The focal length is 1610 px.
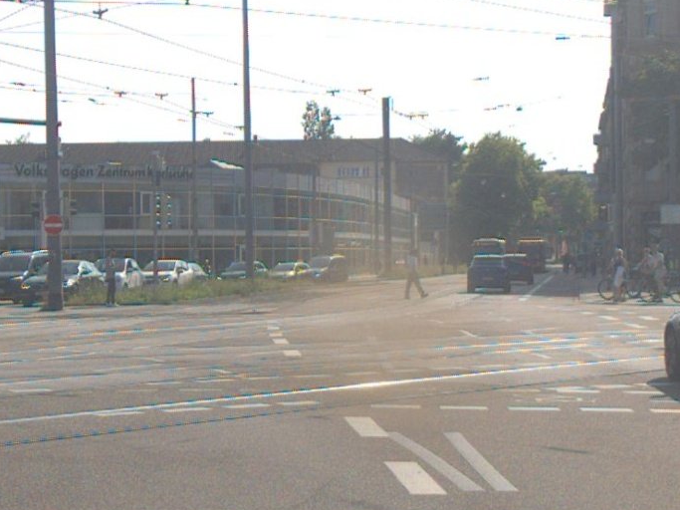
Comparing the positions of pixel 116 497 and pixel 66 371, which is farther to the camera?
pixel 66 371

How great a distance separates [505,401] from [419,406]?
3.18 feet

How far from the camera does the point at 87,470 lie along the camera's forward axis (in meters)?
11.5

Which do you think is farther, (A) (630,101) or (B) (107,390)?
(A) (630,101)

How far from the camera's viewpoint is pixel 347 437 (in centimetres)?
1365

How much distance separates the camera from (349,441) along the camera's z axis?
13287mm

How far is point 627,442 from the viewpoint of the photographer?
532 inches

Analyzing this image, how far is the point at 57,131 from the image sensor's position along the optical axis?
1859 inches

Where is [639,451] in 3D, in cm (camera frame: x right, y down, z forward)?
(235, 148, 1293)

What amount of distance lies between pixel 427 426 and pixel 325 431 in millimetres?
1014

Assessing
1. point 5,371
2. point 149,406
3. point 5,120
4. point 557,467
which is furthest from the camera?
point 5,120

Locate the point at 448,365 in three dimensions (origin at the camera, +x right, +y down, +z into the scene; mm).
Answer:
(1440, 1403, 21659)

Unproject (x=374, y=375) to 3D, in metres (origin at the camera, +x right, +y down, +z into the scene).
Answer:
(0.42, 1.44, 20.24)

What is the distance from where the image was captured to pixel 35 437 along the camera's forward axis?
43.8 feet

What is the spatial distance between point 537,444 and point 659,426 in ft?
6.48

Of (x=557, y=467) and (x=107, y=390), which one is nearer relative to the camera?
(x=557, y=467)

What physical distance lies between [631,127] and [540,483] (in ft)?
216

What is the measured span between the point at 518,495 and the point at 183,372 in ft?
35.8

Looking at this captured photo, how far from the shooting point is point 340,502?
34.0 feet

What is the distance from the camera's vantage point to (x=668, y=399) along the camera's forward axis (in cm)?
1717

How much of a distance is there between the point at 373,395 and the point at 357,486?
20.7ft

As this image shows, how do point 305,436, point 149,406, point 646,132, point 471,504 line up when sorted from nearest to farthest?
point 471,504
point 305,436
point 149,406
point 646,132

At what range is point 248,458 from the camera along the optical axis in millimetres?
12240
